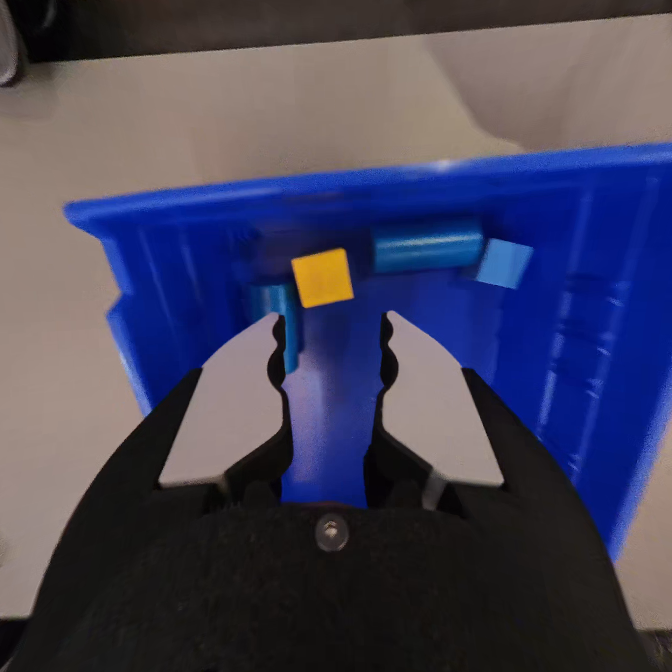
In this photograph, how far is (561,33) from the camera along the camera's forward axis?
0.500 ft

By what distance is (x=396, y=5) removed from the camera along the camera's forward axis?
0.148 m

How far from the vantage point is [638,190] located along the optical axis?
111 mm

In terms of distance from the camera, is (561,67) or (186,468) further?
(561,67)

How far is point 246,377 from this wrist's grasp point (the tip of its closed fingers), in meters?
0.065

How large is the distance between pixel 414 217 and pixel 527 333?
103mm

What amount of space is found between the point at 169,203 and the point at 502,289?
0.201 meters

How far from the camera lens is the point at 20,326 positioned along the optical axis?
0.681ft

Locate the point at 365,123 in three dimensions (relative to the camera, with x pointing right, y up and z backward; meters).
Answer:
(0.017, 0.125, -0.166)

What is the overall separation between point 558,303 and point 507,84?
128 millimetres

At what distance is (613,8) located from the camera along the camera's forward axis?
14.9cm

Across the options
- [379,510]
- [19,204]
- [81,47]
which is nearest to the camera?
[379,510]

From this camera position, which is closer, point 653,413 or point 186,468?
point 186,468

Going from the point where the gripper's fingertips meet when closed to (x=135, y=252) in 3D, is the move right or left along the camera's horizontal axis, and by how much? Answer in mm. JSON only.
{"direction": "left", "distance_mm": 76}

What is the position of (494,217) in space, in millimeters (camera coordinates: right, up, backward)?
(101, 76, -180)

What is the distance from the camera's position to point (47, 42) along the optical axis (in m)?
0.152

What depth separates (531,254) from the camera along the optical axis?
0.169 m

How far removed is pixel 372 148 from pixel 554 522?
19.0 centimetres

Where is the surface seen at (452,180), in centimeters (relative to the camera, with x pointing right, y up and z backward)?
(3.7, 5.0, -9.0)

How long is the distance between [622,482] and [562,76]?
216mm

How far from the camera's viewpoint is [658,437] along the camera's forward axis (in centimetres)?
11.8

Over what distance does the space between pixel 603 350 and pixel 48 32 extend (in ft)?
1.070

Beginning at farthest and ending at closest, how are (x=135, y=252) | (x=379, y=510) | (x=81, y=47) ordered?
(x=81, y=47)
(x=135, y=252)
(x=379, y=510)

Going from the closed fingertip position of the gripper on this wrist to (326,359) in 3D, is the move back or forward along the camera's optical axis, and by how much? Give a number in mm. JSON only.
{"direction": "forward", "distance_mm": 73}

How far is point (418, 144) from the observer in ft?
0.558

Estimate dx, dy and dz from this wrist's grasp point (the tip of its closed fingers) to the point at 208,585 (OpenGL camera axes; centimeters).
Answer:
(-1.8, -4.8, 10.0)

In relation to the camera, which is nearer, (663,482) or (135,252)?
(135,252)
